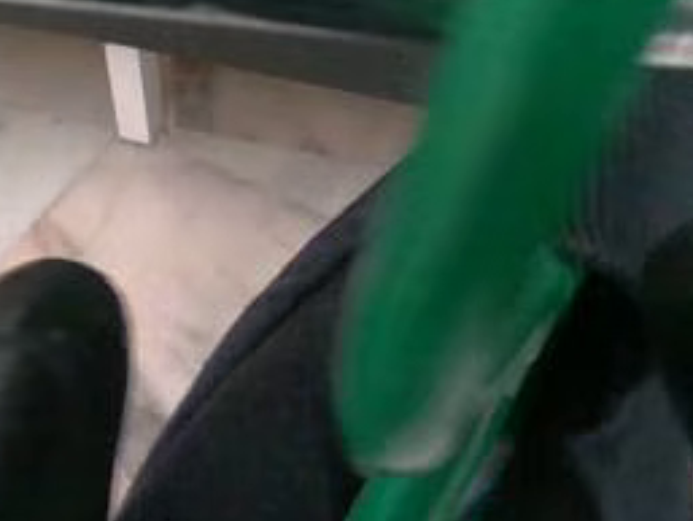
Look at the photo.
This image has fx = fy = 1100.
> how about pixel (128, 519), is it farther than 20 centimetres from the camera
Nope
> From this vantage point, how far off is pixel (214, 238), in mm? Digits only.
1045
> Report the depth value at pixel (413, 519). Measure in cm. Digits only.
10
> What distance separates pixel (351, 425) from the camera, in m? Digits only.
0.08
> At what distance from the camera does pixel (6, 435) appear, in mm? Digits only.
66
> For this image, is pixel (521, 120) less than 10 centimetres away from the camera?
Yep
